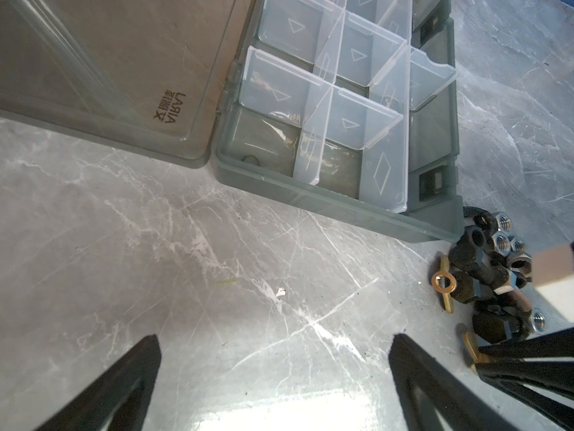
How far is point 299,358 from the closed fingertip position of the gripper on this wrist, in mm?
101

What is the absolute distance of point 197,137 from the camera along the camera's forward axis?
17.0cm

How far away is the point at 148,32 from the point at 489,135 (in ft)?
1.31

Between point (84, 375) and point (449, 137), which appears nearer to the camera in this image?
point (84, 375)

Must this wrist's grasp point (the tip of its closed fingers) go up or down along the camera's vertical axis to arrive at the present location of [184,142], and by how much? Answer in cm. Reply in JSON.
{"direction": "up", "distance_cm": 9.7}

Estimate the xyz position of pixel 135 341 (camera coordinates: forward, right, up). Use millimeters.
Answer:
(150, -97, -75)

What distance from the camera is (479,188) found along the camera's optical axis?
0.29 meters

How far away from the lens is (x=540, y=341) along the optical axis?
7.60 inches

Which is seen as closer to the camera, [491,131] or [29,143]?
[29,143]

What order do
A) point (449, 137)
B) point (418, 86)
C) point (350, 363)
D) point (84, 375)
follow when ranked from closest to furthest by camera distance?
1. point (84, 375)
2. point (350, 363)
3. point (449, 137)
4. point (418, 86)

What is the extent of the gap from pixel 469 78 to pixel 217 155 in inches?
14.72

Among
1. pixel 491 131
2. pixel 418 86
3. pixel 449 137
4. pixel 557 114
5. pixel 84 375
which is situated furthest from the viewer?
pixel 557 114

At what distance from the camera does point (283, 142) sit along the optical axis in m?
0.21

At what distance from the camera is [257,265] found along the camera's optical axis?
18.6 centimetres

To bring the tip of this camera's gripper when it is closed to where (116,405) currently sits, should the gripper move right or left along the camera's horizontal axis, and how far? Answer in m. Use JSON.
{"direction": "left", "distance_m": 0.044}

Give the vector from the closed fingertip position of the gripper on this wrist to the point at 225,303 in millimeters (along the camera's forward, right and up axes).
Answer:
(78, -39, -10)

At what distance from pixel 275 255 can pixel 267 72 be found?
0.417ft

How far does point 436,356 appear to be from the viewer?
0.727 ft

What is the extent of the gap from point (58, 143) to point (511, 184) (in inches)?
18.18

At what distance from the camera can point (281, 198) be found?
0.19 m

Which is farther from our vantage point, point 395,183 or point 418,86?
point 418,86

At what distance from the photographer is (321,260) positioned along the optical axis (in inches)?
8.03

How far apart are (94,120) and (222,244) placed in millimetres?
125

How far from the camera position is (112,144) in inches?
6.63

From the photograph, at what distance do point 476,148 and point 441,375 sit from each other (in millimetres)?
320

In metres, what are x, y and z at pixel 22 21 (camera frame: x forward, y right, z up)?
(0.165, -0.194, 0.133)

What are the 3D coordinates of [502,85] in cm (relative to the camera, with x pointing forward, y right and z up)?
(35.8, 30.9, 17.5)
